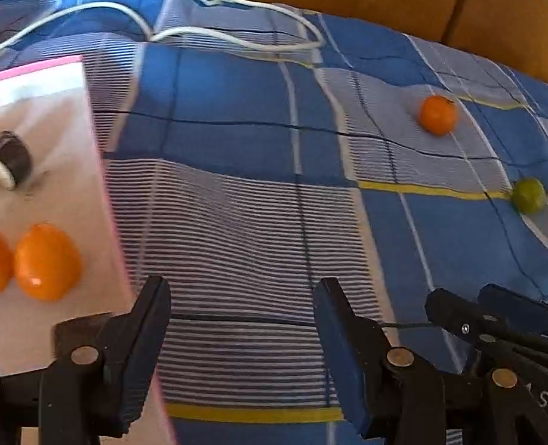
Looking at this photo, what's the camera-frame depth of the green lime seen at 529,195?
26.5 cm.
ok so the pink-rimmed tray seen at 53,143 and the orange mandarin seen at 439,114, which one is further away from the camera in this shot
The orange mandarin.
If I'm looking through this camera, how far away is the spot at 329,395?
16.2 cm.
